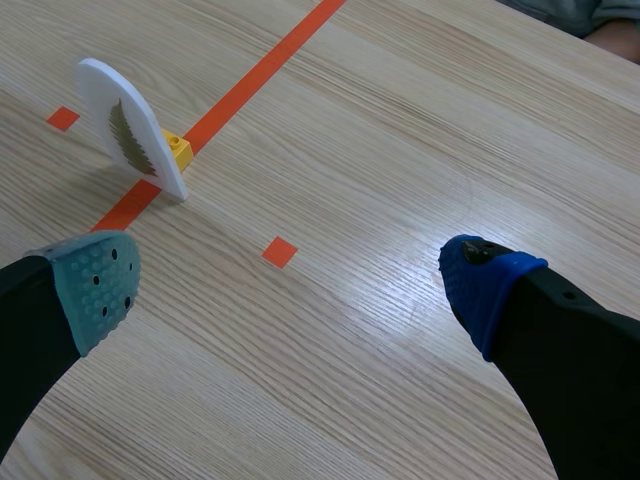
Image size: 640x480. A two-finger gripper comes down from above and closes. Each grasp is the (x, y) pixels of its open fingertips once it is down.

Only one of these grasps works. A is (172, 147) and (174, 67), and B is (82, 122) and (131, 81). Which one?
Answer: B

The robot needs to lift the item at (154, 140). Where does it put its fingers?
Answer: [[82, 133], [146, 78]]

